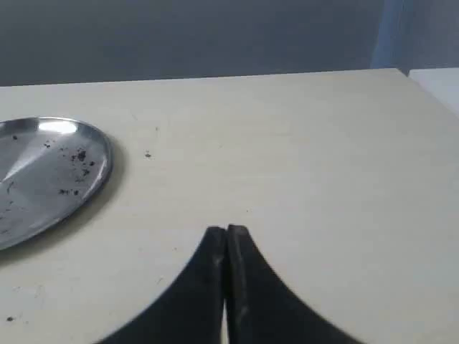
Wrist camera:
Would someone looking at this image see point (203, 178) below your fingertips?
No
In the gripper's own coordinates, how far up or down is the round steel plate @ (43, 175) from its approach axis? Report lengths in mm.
Down by 102mm
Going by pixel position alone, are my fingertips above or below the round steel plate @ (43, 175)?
Below
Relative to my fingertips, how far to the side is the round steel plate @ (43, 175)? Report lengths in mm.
Left by 223mm
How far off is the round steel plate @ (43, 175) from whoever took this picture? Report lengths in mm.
Roughly 437mm
